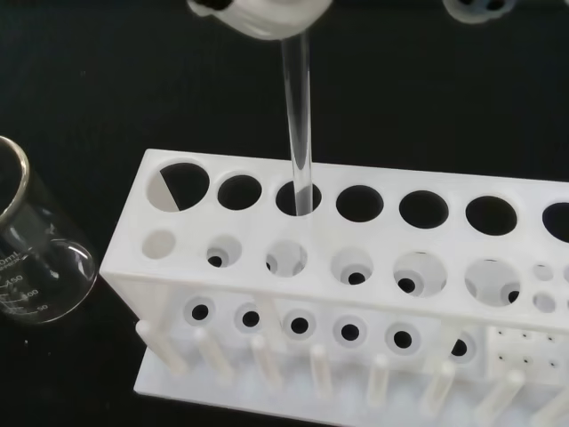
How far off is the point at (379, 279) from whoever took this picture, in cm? I'd estimate 22.5 cm.
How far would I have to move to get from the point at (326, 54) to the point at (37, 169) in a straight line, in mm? Around 232 mm.
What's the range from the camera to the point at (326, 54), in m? It's 0.430 m away.
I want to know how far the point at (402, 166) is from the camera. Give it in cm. Depth: 36.5 cm.
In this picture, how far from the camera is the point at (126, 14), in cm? The camera is 47.7 cm from the point at (126, 14).
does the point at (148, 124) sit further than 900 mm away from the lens No.
